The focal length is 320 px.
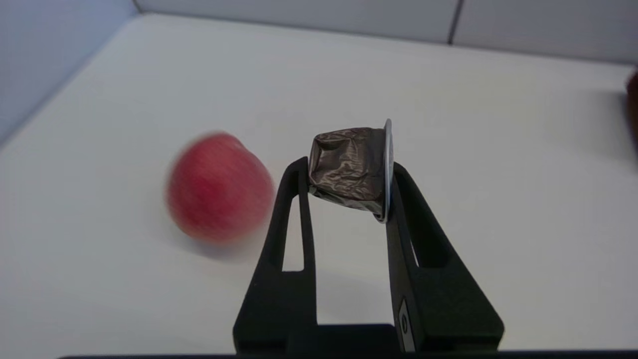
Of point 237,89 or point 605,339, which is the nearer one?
point 605,339

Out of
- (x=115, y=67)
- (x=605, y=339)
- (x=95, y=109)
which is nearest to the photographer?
(x=605, y=339)

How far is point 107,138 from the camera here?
0.317 metres

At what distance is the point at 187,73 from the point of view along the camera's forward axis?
0.361m

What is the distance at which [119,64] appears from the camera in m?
0.379

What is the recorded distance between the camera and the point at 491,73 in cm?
32.8

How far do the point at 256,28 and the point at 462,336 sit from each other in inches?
16.39

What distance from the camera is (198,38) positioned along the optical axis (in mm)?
395

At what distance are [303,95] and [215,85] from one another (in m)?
0.100

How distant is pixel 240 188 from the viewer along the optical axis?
20.5 cm

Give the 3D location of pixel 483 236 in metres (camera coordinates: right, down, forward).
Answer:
(0.118, 0.039, 0.236)

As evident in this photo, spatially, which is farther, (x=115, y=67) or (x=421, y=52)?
(x=115, y=67)

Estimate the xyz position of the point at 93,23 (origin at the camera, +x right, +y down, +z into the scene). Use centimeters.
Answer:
(-28.0, -19.5, 38.7)

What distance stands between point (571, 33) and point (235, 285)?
1.252 ft

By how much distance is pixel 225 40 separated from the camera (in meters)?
0.389

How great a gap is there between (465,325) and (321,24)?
37.9 cm

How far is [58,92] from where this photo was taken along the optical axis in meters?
0.359

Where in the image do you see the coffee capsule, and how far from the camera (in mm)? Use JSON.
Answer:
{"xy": [349, 169], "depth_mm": 109}
